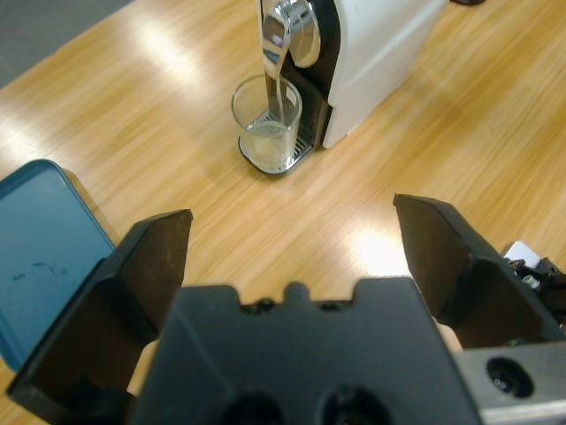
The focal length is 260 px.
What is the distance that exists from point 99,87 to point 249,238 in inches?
12.53

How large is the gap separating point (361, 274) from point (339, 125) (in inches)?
7.46

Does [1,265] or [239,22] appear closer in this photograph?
[1,265]

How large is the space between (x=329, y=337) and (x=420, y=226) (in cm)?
7.2

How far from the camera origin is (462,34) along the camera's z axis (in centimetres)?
44.1

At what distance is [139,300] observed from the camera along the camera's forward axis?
0.261 ft

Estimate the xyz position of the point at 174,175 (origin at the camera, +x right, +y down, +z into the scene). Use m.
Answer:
(-0.155, -0.073, 0.356)

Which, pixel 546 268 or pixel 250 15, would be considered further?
pixel 250 15

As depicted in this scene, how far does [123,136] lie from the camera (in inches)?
14.34

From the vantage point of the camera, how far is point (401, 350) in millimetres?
45

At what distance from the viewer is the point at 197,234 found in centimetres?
34.0

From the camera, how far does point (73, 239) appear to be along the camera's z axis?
1.074 feet

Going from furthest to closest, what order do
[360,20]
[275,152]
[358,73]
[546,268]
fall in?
[546,268] > [275,152] > [358,73] > [360,20]

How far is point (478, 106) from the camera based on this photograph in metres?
0.407

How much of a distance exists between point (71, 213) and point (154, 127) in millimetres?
156

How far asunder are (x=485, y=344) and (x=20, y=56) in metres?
2.041

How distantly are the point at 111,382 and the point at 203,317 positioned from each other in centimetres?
4.6

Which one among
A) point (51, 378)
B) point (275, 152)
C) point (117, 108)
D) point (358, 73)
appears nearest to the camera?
point (51, 378)

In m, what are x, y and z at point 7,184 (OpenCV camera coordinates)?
(-0.370, -0.059, 0.333)

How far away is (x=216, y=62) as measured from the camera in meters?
0.400

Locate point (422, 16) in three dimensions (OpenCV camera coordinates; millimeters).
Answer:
(136, -218, 264)

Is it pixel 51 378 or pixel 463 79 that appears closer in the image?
pixel 51 378

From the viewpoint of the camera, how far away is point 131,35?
403 mm
